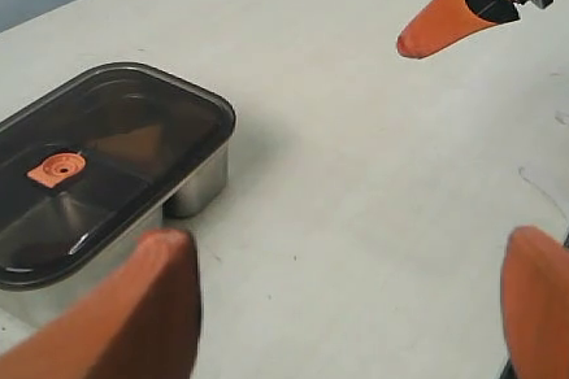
### How far to the left or right of where the gripper is pointing is the lid at (35,195)? Measure in inches.
left: 8.8 inches

### What depth does the camera see the lid at (35,195) at? Measure in inches.
18.2 inches

